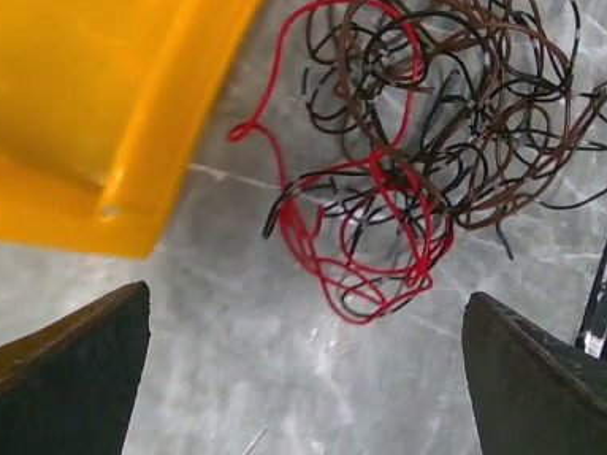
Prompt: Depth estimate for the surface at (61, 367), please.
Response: It's roughly 10cm from the lens.

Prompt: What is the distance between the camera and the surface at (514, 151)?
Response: The surface at (514, 151) sits about 26cm away.

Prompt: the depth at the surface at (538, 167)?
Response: Around 26cm.

